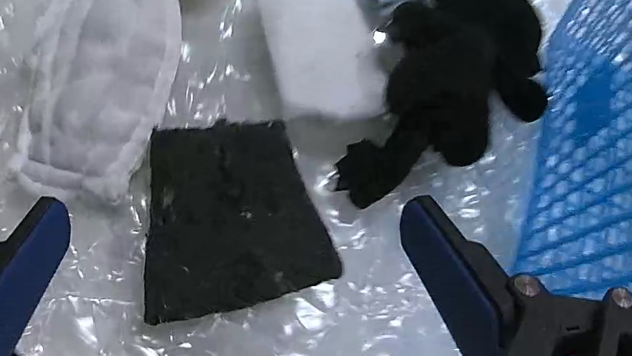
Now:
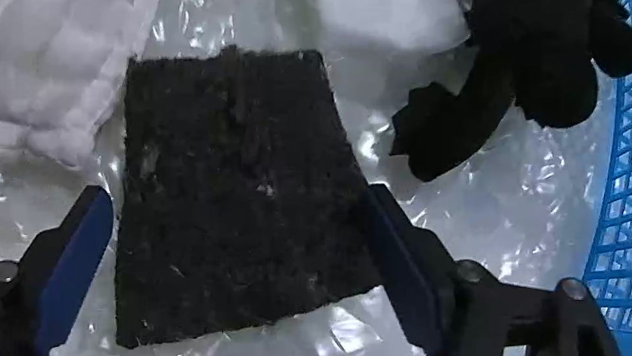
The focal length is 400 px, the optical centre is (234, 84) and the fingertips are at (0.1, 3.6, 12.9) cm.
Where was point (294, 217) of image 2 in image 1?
[266, 233]
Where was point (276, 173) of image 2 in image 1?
[253, 204]
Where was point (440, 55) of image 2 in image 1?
[373, 119]
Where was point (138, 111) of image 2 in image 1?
[158, 164]
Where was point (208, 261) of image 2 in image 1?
[208, 264]
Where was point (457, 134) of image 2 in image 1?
[382, 175]
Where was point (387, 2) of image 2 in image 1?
[332, 83]
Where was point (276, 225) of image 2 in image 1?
[253, 239]
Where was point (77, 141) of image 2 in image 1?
[116, 184]
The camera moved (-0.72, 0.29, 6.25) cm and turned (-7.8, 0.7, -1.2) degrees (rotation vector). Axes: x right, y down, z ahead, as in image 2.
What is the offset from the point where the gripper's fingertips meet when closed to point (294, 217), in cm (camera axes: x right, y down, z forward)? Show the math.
Same point in image 1: (266, 233)
Lens distortion: too large to triangulate
Depth ≈ 11.4 cm
Right of the camera ≈ 1.8 cm
Down from the camera ≈ 4.0 cm
Offset = (right, down, depth) - fingertips = (1.8, 4.0, 11.4) - (0.1, 3.6, 12.9) = (1.7, 0.4, -1.5) cm
Between the fingers? yes
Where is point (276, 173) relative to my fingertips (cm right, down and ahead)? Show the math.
Same point in image 1: (253, 204)
Lens distortion: small
Without the rotation = (253, 204) rotated by (7.8, -0.7, 1.2) degrees = (246, 147)
Shift in x = 246 - 276 = -30 px
Pixels from centre = 246 - 234 = 12 px
Depth = (focal length × move right - pixels from centre × move ahead) / shift = (400 × (-0.72) - 12 × 6.25) / (-30) = (-288 - 75) / (-30) = -363 / (-30) = 12.1 cm
Right of the camera = (x - centre x) × depth / focal length = (276 - 234) × 12.1 / 400 = 1.3 cm
Down from the camera = (y - centre y) × depth / focal length = (173 - 84) × 12.1 / 400 = 2.7 cm
Offset = (right, down, depth) - fingertips = (1.3, 2.7, 12.1) - (0.1, 3.6, 12.9) = (1.2, -0.9, -0.8) cm
Between the fingers? maybe
